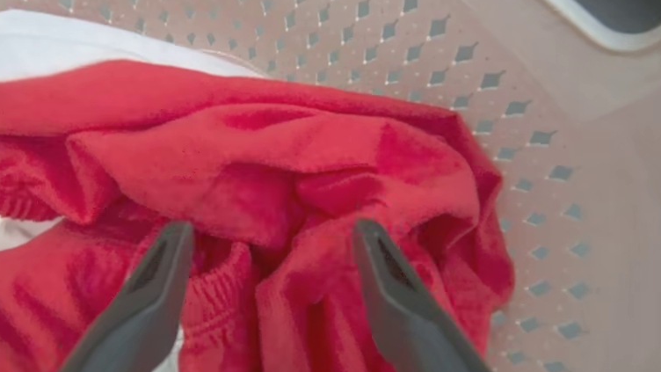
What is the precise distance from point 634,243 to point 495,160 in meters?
0.05

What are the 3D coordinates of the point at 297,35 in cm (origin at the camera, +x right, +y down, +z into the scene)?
(-1.4, -6.5, 18.6)

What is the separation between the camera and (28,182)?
13.3cm

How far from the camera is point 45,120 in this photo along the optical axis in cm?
12.1

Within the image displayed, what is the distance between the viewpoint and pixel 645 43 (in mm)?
112

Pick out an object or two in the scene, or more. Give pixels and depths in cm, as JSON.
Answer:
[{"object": "clothing", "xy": [253, 161], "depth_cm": 12.2}, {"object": "perforated basket wall", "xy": [604, 249], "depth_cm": 13.0}]

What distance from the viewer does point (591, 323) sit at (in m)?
0.12

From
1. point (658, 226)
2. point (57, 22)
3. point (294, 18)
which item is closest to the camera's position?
point (658, 226)

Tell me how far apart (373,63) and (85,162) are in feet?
0.37

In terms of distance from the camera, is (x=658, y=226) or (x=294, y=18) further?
(x=294, y=18)

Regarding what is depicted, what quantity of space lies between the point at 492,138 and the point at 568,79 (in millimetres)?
34

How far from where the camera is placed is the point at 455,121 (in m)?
0.16

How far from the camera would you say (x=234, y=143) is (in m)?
0.12

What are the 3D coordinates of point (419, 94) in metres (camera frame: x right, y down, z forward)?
(0.034, -0.035, 0.169)

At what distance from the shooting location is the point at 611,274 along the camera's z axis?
0.414 feet

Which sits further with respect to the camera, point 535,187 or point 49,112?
point 535,187

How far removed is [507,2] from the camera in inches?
5.02

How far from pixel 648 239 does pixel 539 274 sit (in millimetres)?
34
